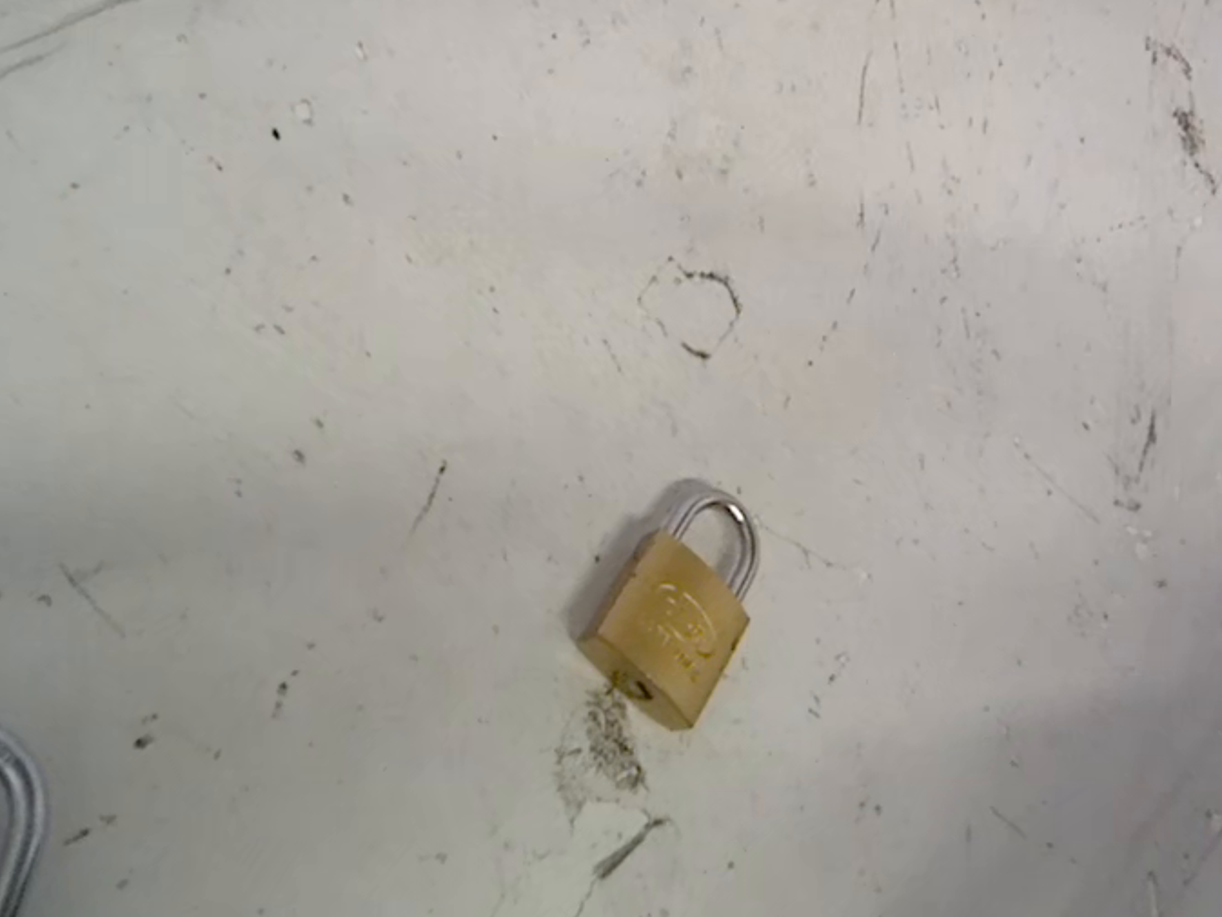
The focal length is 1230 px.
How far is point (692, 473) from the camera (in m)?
0.243
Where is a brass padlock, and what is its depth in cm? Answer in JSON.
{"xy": [663, 634], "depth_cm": 21.5}
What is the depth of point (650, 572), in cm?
21.8
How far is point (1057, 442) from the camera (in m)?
0.308
